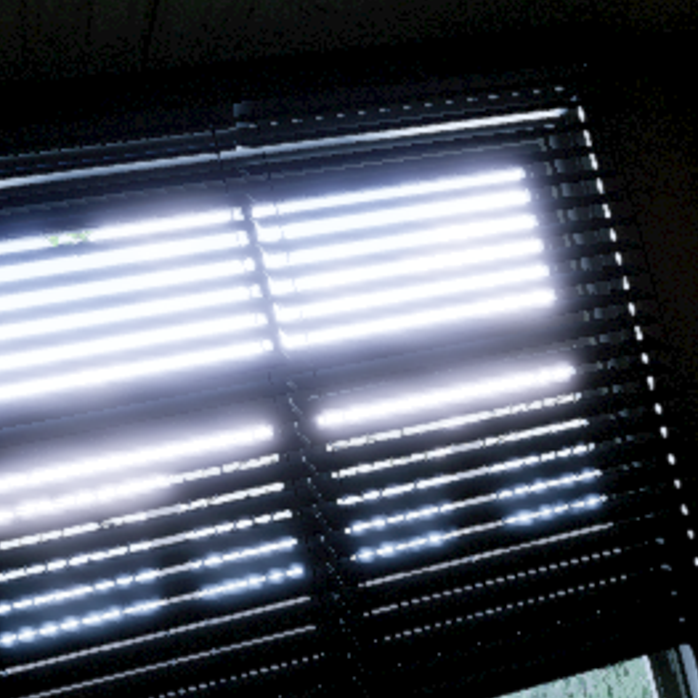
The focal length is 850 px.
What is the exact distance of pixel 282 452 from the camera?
6.65 feet

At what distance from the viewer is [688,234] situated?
2.69m

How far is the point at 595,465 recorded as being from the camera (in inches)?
91.5

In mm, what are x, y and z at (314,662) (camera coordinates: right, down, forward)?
(-86, 762, 1976)

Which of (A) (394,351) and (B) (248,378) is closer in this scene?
(B) (248,378)

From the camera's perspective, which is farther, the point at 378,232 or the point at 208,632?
the point at 378,232

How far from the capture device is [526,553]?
7.32ft

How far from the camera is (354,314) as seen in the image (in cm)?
222

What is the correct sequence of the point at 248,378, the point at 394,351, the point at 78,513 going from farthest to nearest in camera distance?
the point at 394,351, the point at 248,378, the point at 78,513

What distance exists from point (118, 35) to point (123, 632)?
1.35 meters

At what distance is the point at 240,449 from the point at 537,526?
80 centimetres

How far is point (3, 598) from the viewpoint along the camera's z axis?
5.66ft

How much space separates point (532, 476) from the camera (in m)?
2.26

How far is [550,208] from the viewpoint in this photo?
2.47m

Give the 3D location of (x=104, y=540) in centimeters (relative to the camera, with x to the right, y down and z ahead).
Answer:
(-56, 44, 185)

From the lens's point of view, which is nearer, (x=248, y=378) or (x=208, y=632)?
(x=208, y=632)

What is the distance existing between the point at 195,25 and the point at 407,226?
715 millimetres

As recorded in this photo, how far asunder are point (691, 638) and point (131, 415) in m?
1.55

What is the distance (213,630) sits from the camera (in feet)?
6.24

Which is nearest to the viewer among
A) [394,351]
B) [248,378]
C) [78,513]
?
[78,513]

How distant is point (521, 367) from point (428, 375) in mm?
235

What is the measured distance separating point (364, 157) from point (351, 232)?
0.19 meters

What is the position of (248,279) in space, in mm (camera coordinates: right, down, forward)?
(-261, -156, 2124)
